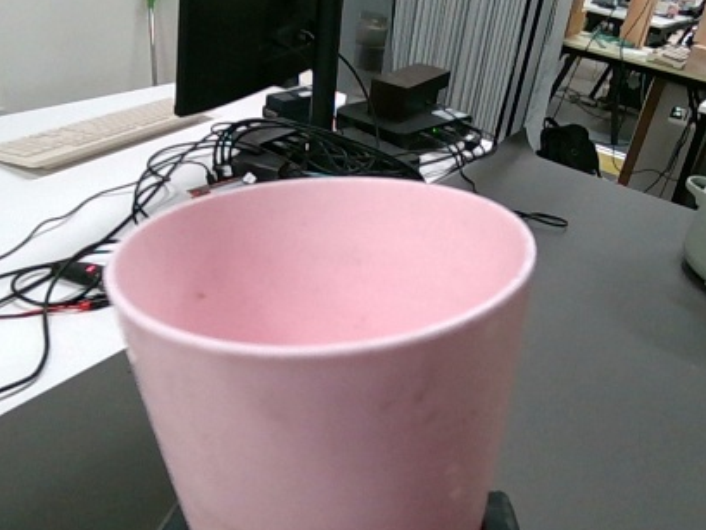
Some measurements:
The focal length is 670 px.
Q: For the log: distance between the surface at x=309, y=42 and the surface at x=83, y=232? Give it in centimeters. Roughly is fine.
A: The distance is about 50 centimeters.
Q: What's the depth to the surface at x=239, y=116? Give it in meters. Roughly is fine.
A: Somewhere near 1.40 meters.
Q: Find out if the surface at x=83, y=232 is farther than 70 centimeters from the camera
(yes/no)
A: Yes.
